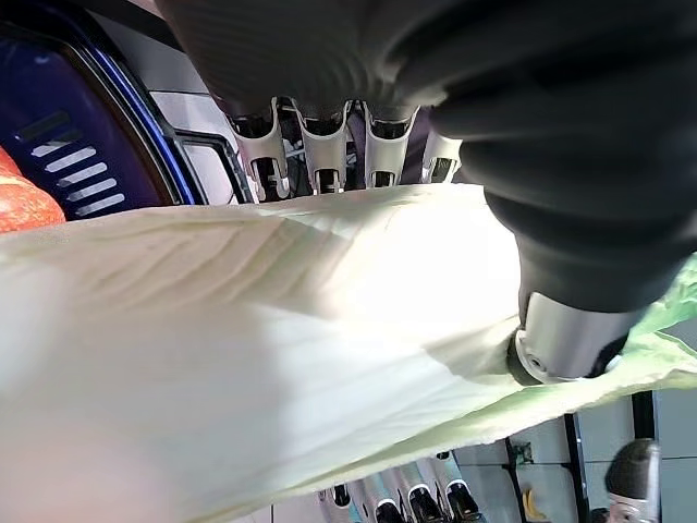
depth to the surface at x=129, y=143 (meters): 0.297
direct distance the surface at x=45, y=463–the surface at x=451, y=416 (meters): 0.118
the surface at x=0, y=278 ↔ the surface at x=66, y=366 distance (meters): 0.036
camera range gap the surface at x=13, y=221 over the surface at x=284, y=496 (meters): 0.133
